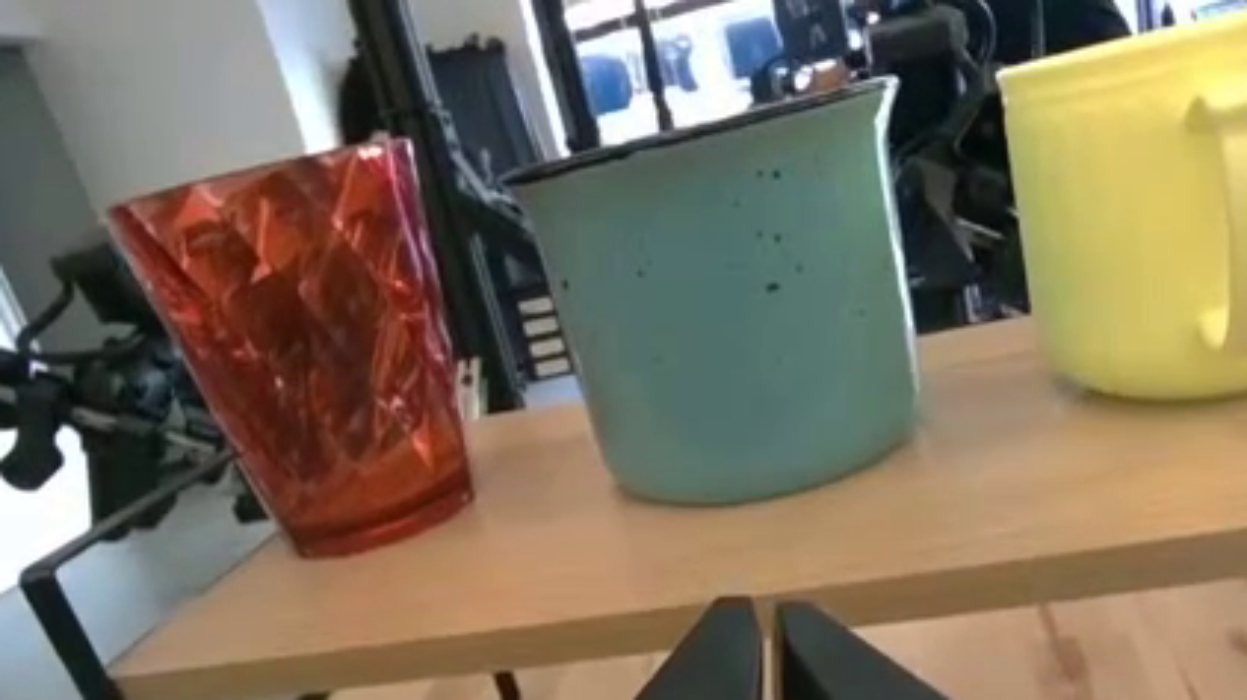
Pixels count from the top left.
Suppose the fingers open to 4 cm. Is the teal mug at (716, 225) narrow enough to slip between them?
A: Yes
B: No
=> B
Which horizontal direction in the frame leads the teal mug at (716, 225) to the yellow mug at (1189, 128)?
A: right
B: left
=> A
